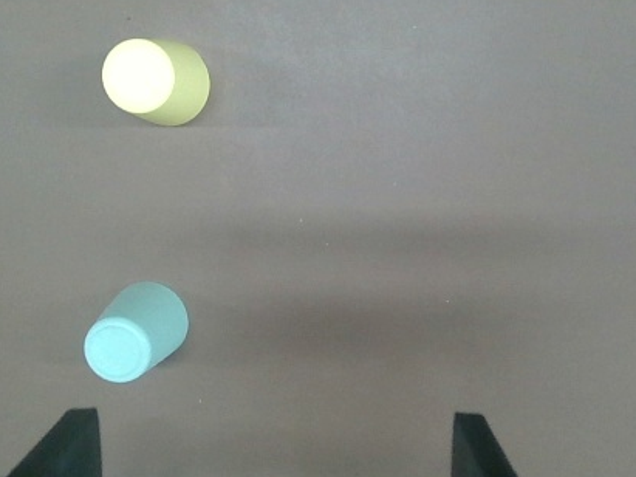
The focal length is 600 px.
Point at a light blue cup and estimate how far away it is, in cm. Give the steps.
Pixel: (141, 329)
Edges: (95, 373), (174, 294)
Apparent size = sqrt((174 - 95)**2 + (373 - 294)**2) = 112 px
Actual size ~ 9.8 cm
Distance from the camera = focal length * actual size / apparent size = 600 * 9.8 / 112 = 52.5 cm
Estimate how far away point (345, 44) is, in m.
0.53
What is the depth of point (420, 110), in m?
0.53
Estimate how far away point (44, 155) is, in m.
0.55
